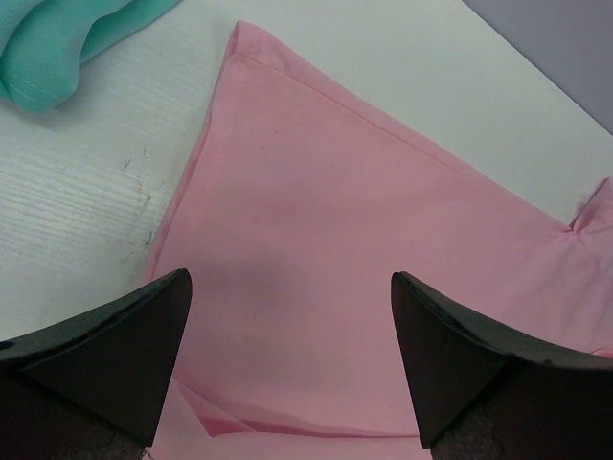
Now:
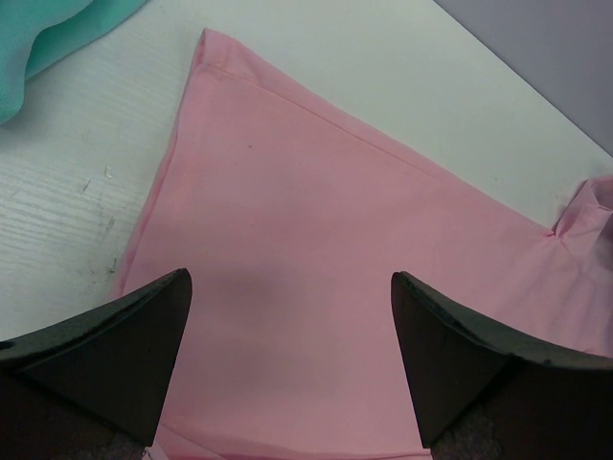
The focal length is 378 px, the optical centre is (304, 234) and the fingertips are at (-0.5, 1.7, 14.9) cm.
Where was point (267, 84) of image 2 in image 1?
[295, 74]
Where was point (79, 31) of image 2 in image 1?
[126, 21]
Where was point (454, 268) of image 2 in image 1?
[467, 260]
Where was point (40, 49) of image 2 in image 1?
[92, 37]
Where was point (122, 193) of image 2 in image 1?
[158, 171]
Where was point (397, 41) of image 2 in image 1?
[420, 35]
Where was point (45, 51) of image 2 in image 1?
[96, 39]
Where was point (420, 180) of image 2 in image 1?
[438, 172]
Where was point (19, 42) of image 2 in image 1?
[78, 30]
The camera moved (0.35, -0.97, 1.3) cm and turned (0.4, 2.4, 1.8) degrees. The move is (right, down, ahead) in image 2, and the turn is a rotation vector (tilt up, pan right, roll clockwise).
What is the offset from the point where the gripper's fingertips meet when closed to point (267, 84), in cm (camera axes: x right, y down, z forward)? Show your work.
In image 1: (295, 74)
Lens distortion: small
With the camera's turn undone = (295, 74) rotated by (-0.4, -2.4, -1.8) degrees = (274, 77)
Disparity in x = 274 - 267 = 7 px, too small to triangulate
Depth ≈ 23.8 cm
Right of the camera = (x - centre x) × depth / focal length = (267 - 304) × 23.8 / 378 = -2.3 cm
Down from the camera = (y - centre y) × depth / focal length = (84 - 234) × 23.8 / 378 = -9.4 cm
From the fingertips = (right, down, depth) - fingertips = (-2.3, -9.4, 23.8) - (-0.5, 1.7, 14.9) = (-1.8, -11.1, 8.9) cm
Would the fingertips close on that exact spot? no
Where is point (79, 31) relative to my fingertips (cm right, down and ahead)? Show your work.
In image 1: (126, 21)
Lens distortion: small
With the camera's turn undone = (126, 21) rotated by (-0.4, -2.4, -1.8) degrees = (100, 26)
Disparity in x = 100 - 79 = 21 px
Pixels from centre = 100 - 304 = -204 px
Depth = (focal length × move right - pixels from centre × move ahead) / disparity = (378 × 0.35 - (-204) × 1.3) / 21 = (132.3 - (-265.2)) / 21 = 397.5 / 21 = 18.9 cm
Right of the camera ≈ -11.4 cm
Down from the camera ≈ -10.3 cm
From the fingertips = (right, down, depth) - fingertips = (-11.4, -10.3, 18.9) - (-0.5, 1.7, 14.9) = (-10.9, -12.0, 4.0) cm
Would the fingertips close on that exact spot? no
